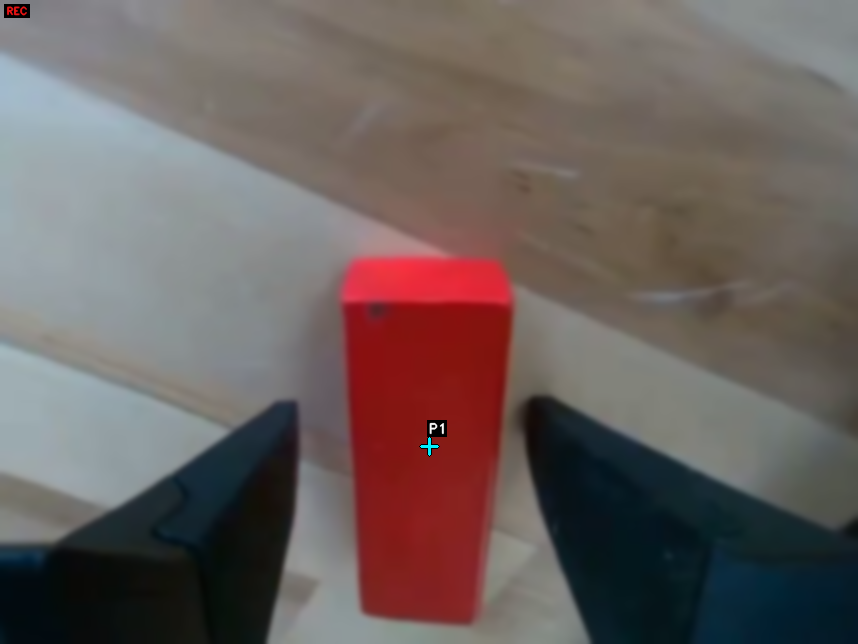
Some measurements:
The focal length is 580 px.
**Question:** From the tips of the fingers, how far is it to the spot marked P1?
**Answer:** 0.7 inches.

